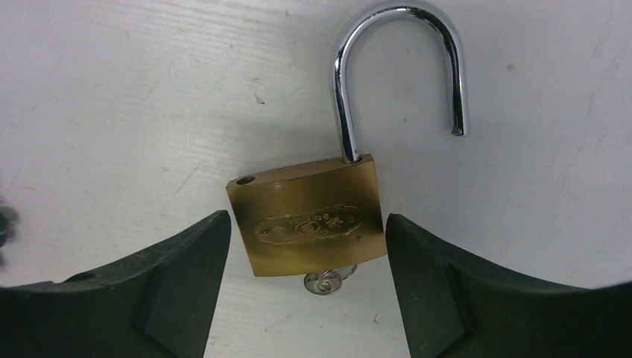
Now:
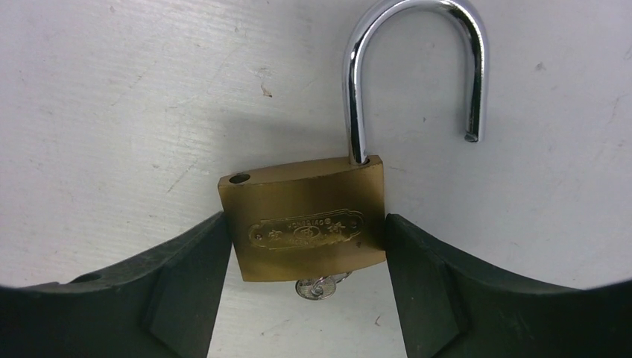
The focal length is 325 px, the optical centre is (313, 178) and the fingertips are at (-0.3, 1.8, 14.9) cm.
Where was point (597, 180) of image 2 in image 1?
[582, 174]
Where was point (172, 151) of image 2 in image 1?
[179, 155]
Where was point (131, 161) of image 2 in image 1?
[144, 165]
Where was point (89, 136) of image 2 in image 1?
[108, 143]
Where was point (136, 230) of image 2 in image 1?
[148, 228]
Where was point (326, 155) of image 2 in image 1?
[321, 156]
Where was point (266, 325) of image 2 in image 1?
[269, 321]
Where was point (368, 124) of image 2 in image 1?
[357, 126]
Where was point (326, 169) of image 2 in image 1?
[321, 168]
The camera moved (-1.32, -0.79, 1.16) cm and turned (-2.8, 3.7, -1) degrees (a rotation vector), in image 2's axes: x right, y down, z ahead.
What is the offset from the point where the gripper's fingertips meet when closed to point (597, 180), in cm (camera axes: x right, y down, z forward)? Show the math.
In image 1: (582, 174)
Lens distortion: small
Corrected for the turn = (582, 174) rotated by (2.8, -3.7, 1) degrees = (549, 163)
Parallax in x = 549 - 597 = -48 px
Pixels from centre = 549 - 313 = 236 px
Depth = (focal length × move right - pixels from centre × move ahead) / parallax = (325 × (-1.32) - 236 × 1.16) / (-48) = (-429 - 273.76) / (-48) = -702.76 / (-48) = 14.6 cm
Right of the camera ≈ 13.0 cm
Down from the camera ≈ 0.1 cm
From the fingertips = (right, down, depth) - fingertips = (13.0, 0.1, 14.6) - (-0.3, 1.8, 14.9) = (13.3, -1.7, -0.3) cm
If I closed now, would that point be between the fingertips? no
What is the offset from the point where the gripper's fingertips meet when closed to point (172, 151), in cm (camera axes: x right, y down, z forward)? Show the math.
In image 1: (179, 155)
Lens distortion: small
Corrected for the turn = (179, 155) rotated by (2.8, -3.7, 1) degrees = (154, 135)
Parallax in x = 154 - 172 = -18 px
Pixels from centre = 154 - 313 = -159 px
Depth = (focal length × move right - pixels from centre × move ahead) / parallax = (325 × (-1.32) - (-159) × 1.16) / (-18) = (-429 - (-184.44)) / (-18) = -244.56 / (-18) = 13.6 cm
Right of the camera = (x - centre x) × depth / focal length = (172 - 313) × 13.6 / 325 = -5.9 cm
Down from the camera = (y - centre y) × depth / focal length = (151 - 178) × 13.6 / 325 = -1.1 cm
From the fingertips = (right, down, depth) - fingertips = (-5.9, -1.1, 13.6) - (-0.3, 1.8, 14.9) = (-5.6, -2.9, -1.3) cm
If I closed now, would that point be between the fingertips? no
